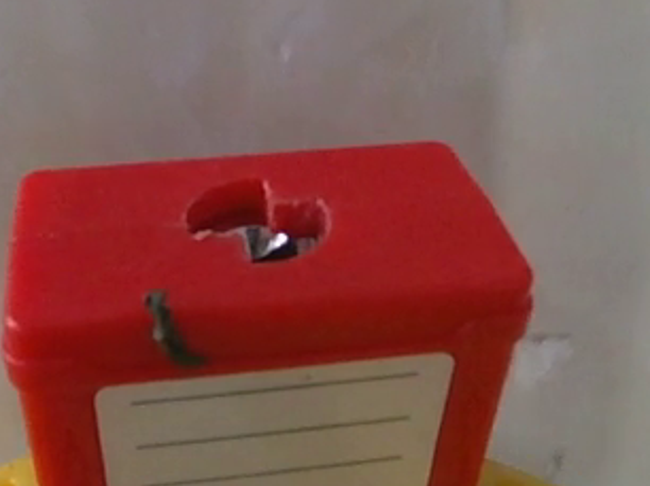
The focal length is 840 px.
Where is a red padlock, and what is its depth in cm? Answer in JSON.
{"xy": [264, 380], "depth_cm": 6.1}
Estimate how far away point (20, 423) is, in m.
0.100
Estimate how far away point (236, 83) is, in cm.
8.6
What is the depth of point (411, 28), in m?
0.084
